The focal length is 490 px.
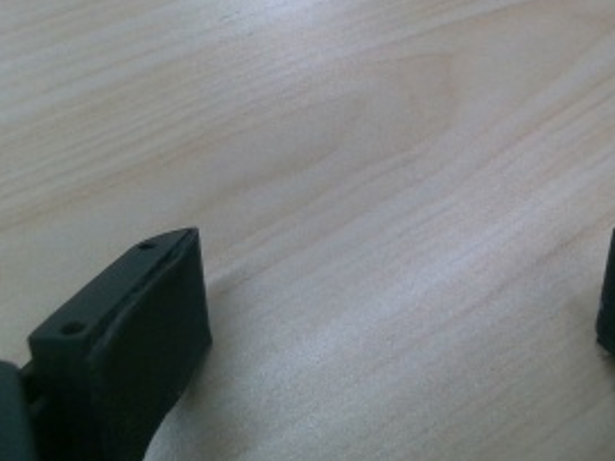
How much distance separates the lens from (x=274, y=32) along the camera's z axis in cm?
15.1

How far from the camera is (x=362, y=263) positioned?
4.49 inches

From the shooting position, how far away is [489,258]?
0.367 feet

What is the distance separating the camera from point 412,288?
4.34 inches

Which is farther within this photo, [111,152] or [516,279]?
[111,152]

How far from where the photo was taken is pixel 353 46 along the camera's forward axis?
0.146 m

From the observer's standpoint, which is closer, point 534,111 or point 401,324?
point 401,324

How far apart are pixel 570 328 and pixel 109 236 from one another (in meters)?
0.109

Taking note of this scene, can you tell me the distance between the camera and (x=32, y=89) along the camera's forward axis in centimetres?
14.7

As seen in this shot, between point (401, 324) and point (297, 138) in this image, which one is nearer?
point (401, 324)

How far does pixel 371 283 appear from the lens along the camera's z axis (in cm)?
11.1

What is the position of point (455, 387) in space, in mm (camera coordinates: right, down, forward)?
(31, 32, 99)

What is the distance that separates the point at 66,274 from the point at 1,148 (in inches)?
1.79

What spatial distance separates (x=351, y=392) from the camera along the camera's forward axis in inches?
3.97

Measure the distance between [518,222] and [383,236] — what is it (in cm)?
3.4

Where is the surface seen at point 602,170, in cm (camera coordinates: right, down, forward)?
(7.7, -1.6, 12.0)

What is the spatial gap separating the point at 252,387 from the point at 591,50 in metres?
0.135

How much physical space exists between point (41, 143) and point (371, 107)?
0.089m

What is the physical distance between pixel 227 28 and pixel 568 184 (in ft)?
0.360

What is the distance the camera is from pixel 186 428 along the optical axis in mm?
95

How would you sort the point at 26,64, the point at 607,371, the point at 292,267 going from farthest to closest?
the point at 26,64 → the point at 292,267 → the point at 607,371

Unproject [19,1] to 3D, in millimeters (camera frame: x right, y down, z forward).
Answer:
(-92, -74, 165)

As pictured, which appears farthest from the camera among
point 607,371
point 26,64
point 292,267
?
point 26,64
